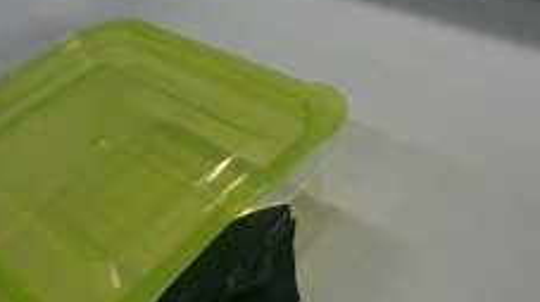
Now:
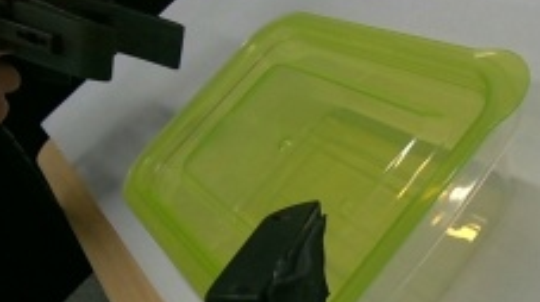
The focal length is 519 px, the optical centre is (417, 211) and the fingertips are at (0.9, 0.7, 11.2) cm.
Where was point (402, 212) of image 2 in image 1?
[206, 223]
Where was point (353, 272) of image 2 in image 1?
[146, 276]
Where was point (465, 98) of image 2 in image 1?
[287, 123]
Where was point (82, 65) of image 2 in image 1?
out of view
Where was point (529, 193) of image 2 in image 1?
[343, 221]
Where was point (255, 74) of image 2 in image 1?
[76, 71]
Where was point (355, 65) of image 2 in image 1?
[186, 78]
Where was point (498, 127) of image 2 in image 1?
[311, 152]
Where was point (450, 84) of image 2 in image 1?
[275, 108]
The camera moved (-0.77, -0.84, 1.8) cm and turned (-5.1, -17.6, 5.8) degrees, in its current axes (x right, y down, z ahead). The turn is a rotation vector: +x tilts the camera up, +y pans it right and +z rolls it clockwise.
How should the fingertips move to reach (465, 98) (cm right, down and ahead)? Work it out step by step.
Same point in image 1: (287, 123)
Lens distortion: small
Corrected for the turn = (287, 123) rotated by (5.1, 17.6, -5.8) degrees = (438, 83)
Shift in x = 438 − 465 = -27 px
Pixels from centre = 438 − 417 = 21 px
Depth = (focal length × move right − pixels from centre × move ahead) ÷ shift = (519 × (-0.77) − 21 × 1.8) ÷ (-27) = (-399.63 − 37.8) ÷ (-27) = -437.43 ÷ (-27) = 16.2 cm
Right of the camera = (x − centre x) × depth ÷ focal length = (465 − 417) × 16.2 ÷ 519 = 1.5 cm
Down from the camera = (y − centre y) × depth ÷ focal length = (98 − 211) × 16.2 ÷ 519 = -3.5 cm
From the fingertips = (right, down, depth) − fingertips = (1.5, -3.5, 16.2) − (0.9, 0.7, 11.2) = (0.6, -4.2, 5.0) cm
Would closing now pinch that exact spot? no
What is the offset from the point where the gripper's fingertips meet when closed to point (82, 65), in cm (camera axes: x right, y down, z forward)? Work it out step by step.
Same point in image 1: out of view, so can't triangulate
Depth ≈ 22.9 cm
Right of the camera ≈ -15.0 cm
Down from the camera ≈ -6.5 cm
From the fingertips = (right, down, depth) − fingertips = (-15.0, -6.5, 22.9) − (0.9, 0.7, 11.2) = (-15.9, -7.2, 11.7) cm
Would closing now pinch that exact spot? no
